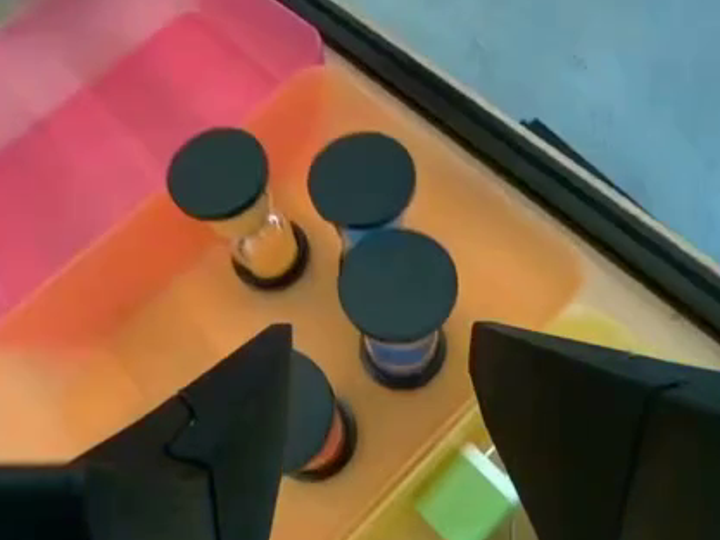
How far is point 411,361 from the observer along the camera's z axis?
27.7cm

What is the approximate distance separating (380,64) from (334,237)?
0.122 meters

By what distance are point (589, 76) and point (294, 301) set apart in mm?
1317

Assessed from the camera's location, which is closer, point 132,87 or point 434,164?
point 434,164

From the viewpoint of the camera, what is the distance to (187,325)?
32.8cm

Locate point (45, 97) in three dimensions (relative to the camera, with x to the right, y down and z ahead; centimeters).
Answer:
(-23.0, -12.7, 39.5)

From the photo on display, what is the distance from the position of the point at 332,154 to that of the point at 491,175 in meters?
0.132

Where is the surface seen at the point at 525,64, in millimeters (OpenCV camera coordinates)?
(419, -522, 1424)

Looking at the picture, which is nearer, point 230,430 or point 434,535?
point 230,430

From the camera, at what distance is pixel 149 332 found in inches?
12.92

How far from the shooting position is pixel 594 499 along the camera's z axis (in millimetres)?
68

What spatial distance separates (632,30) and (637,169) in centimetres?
41.9

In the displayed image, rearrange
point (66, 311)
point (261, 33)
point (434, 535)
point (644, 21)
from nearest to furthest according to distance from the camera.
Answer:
point (434, 535) → point (66, 311) → point (261, 33) → point (644, 21)

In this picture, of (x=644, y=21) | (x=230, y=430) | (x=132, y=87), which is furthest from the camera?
(x=644, y=21)

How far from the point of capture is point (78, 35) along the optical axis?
1.261 ft

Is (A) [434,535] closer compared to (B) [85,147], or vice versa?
(A) [434,535]

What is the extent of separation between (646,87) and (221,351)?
1.378m

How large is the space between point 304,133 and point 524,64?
4.119ft

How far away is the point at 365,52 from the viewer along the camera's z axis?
37.1 cm

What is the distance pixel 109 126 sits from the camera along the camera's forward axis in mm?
393

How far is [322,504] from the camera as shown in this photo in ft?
0.932

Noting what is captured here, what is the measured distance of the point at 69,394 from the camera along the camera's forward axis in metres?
0.318

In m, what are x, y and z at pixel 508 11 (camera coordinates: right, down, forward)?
(0.397, -0.696, 1.498)
